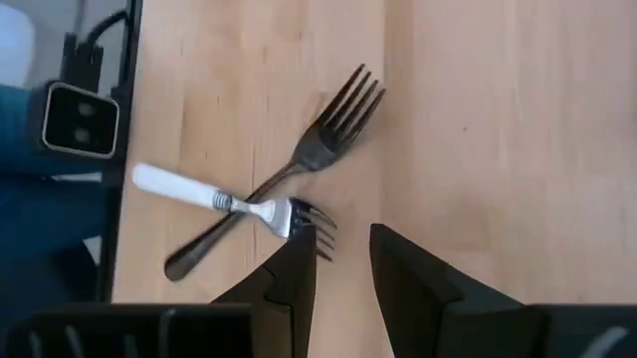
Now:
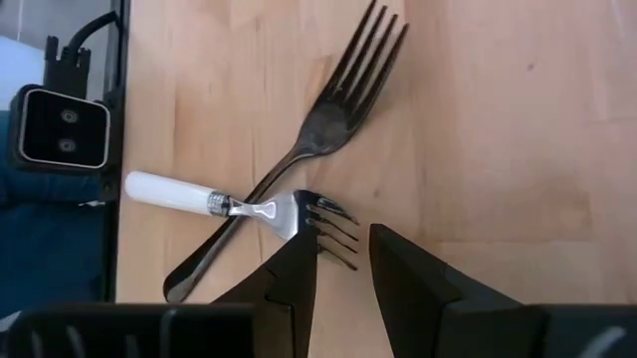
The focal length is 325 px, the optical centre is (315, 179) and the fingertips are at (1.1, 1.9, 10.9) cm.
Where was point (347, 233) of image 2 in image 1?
[327, 233]
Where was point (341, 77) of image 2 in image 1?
[332, 113]
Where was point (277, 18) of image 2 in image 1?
[282, 52]
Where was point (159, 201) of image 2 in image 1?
[164, 192]
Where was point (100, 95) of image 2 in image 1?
[108, 89]
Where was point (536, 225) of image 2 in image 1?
[459, 238]
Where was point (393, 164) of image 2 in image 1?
[366, 184]
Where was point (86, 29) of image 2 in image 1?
[99, 27]
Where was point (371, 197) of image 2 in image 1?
[347, 208]
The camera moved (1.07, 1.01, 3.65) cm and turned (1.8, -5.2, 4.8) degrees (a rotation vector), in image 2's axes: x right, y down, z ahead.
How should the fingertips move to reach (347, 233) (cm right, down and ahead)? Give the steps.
In image 1: (327, 233)
Lens distortion: small
Corrected for the turn = (327, 233) rotated by (-1.8, 5.2, -4.8) degrees = (362, 242)
Parallax in x = 362 - 347 = 15 px
Pixels from centre = 362 - 315 = 47 px
Depth = (focal length × move right - pixels from centre × move ahead) / parallax = (325 × 1.07 - 47 × 3.65) / 15 = (347.75 - 171.55) / 15 = 176.2 / 15 = 11.7 cm
Right of the camera = (x - centre x) × depth / focal length = (347 - 315) × 11.7 / 325 = 1.2 cm
Down from the camera = (y - centre y) × depth / focal length = (233 - 179) × 11.7 / 325 = 1.9 cm
From the fingertips = (right, down, depth) - fingertips = (1.2, 1.9, 11.7) - (1.1, 1.9, 10.9) = (0.1, 0.0, 0.8) cm
Would the fingertips close on that exact spot? maybe
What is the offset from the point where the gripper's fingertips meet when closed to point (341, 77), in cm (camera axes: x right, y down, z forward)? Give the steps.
In image 1: (332, 113)
Lens distortion: small
Corrected for the turn = (332, 113) rotated by (-1.8, 5.2, -4.8) degrees = (356, 121)
Parallax in y = 121 - 77 = 44 px
Pixels from centre = 121 - 179 = -58 px
Depth = (focal length × move down - pixels from centre × move ahead) / parallax = (325 × 1.01 - (-58) × 3.65) / 44 = (328.25 - (-211.7)) / 44 = 539.95 / 44 = 12.3 cm
Right of the camera = (x - centre x) × depth / focal length = (341 - 315) × 12.3 / 325 = 1.0 cm
Down from the camera = (y - centre y) × depth / focal length = (77 - 179) × 12.3 / 325 = -3.9 cm
From the fingertips = (right, down, depth) - fingertips = (1.0, -3.9, 12.3) - (1.1, 1.9, 10.9) = (-0.1, -5.8, 1.4) cm
Would the fingertips close on that exact spot? no
